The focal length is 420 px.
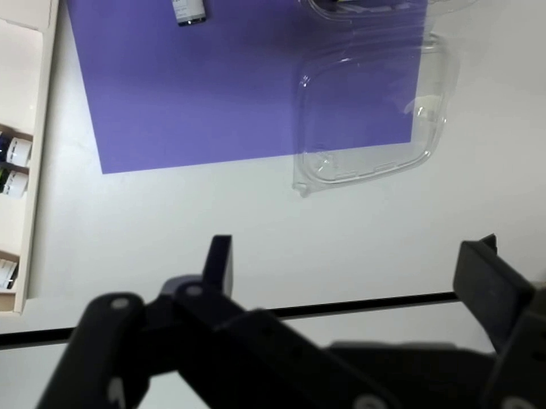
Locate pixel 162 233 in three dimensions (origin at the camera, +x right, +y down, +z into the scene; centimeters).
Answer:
(-11.1, 2.9, 41.9)

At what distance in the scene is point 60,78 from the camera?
0.34 m

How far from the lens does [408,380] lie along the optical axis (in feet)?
0.28

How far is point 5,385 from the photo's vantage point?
0.42 metres

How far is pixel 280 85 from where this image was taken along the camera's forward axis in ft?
1.30

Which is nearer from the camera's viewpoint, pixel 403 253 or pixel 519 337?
pixel 519 337

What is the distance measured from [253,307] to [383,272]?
0.569ft

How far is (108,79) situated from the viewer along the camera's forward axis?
0.35 m

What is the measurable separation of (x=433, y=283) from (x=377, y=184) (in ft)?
0.63

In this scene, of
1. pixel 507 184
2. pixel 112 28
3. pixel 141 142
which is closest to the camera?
pixel 112 28

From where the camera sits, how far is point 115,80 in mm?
351

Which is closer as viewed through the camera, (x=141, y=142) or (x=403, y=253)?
(x=141, y=142)

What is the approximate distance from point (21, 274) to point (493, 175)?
1.772 ft

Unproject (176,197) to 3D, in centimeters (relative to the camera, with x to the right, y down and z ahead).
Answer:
(-9.5, -0.6, 40.9)

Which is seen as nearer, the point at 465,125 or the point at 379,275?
the point at 465,125

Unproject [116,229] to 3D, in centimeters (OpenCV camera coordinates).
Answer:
(-15.2, 2.4, 40.2)

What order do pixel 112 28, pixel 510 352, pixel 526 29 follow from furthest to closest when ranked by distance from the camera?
pixel 526 29 → pixel 112 28 → pixel 510 352

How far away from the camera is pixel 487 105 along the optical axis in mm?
487

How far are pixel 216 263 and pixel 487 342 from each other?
673 millimetres

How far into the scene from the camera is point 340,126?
0.44 m

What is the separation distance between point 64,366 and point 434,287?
566 mm

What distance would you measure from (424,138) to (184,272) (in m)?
0.31

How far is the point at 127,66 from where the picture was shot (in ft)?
1.15
